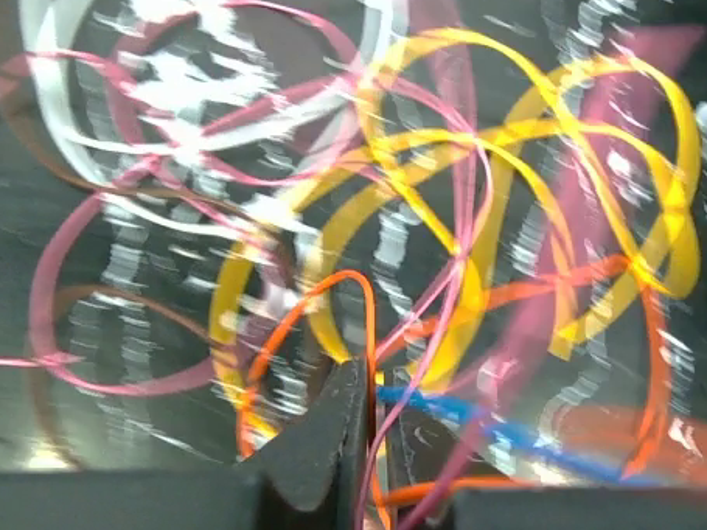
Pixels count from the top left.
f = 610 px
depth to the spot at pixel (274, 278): 0.20 m
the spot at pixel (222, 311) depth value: 0.20 m
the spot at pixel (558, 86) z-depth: 0.23 m
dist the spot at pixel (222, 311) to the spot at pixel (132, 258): 0.03 m
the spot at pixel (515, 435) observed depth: 0.20 m
